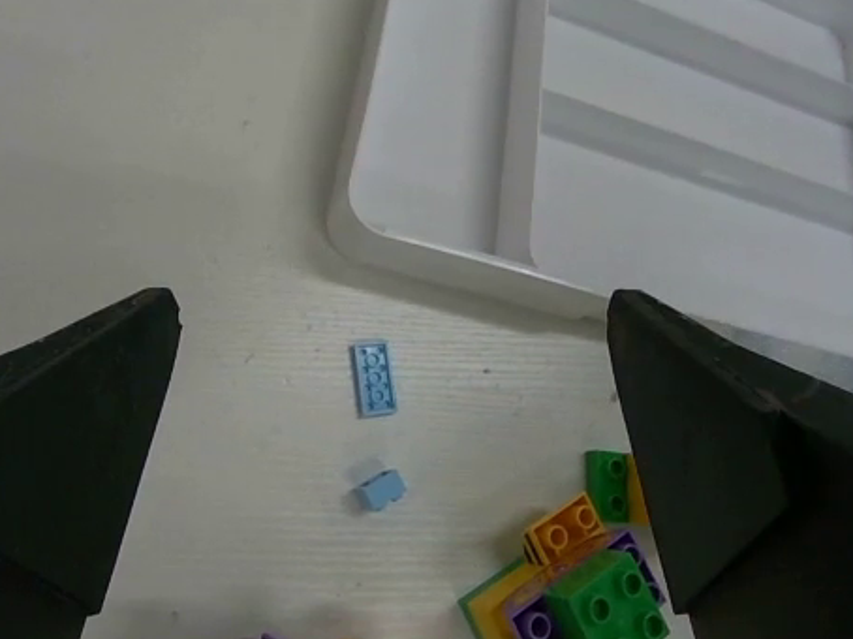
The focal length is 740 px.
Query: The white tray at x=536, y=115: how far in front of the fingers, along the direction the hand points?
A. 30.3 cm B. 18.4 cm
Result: B
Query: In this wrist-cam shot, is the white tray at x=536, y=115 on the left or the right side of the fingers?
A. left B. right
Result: B
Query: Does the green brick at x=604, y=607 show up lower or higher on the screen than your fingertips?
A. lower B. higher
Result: A
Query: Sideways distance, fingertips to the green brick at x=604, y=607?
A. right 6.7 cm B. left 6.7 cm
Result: A
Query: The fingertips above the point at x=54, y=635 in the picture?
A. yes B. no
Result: A
